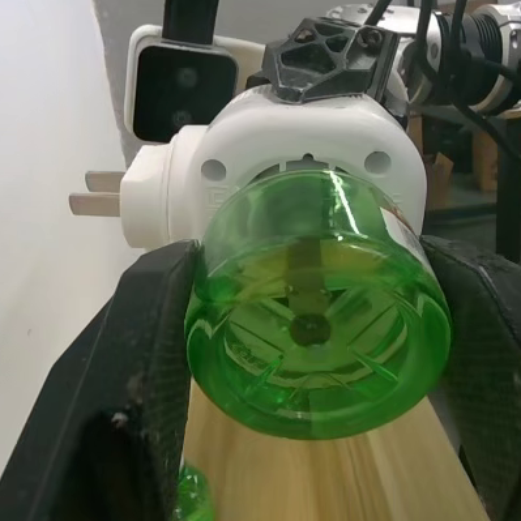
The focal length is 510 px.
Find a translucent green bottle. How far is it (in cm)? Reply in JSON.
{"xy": [317, 319], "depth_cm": 8.2}
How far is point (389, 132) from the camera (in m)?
0.10
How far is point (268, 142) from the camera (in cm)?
10.8
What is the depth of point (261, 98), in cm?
11.7
